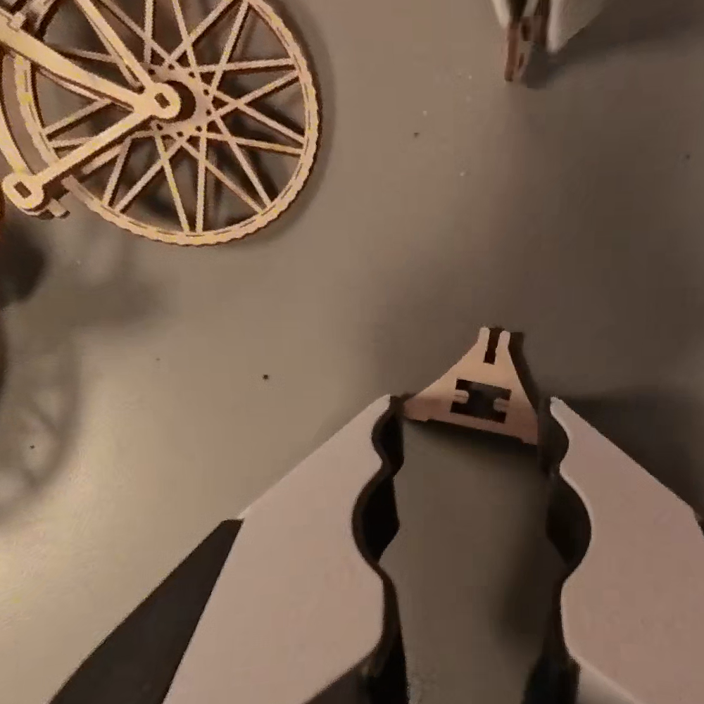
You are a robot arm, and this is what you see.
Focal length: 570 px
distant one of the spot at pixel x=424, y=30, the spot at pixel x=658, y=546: spot at pixel x=424, y=30
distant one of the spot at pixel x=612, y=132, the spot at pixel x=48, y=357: spot at pixel x=48, y=357
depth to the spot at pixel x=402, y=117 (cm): 16.5
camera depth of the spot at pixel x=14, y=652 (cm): 17.0
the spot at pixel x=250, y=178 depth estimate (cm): 16.5
